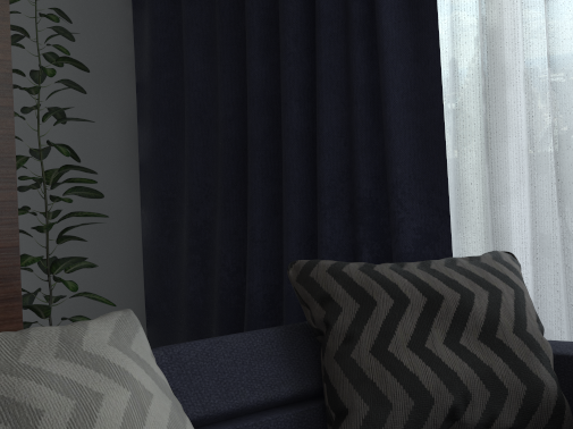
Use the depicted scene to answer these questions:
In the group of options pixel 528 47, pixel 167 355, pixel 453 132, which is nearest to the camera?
pixel 167 355

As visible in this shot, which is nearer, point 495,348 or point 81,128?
point 495,348

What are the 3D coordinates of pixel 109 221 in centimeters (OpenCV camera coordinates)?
(-73, 3, 424)

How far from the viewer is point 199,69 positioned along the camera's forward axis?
4.03 m

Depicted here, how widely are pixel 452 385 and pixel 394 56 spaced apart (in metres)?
1.52

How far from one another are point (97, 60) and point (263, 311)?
128 centimetres

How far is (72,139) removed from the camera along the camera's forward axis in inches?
162

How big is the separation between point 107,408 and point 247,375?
0.57 m

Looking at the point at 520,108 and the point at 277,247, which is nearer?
the point at 520,108

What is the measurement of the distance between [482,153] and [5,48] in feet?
4.89

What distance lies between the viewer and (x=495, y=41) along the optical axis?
311cm

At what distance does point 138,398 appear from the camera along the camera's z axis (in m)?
1.62

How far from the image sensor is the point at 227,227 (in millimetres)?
3938

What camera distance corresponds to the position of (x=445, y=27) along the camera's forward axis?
330cm

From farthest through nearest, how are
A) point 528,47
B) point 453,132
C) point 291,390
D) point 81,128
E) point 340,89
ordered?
point 81,128 → point 340,89 → point 453,132 → point 528,47 → point 291,390

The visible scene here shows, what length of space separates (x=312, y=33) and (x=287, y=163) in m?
0.48

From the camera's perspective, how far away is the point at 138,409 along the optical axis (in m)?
1.60

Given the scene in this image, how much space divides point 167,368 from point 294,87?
183 centimetres

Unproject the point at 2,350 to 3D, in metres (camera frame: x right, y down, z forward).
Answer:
(-0.44, 0.21, 1.59)

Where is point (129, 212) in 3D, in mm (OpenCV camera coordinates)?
(-659, -8, 4317)

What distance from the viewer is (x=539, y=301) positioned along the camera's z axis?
3036 millimetres

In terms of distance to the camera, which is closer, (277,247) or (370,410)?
(370,410)

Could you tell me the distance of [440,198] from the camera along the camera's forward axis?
10.6ft
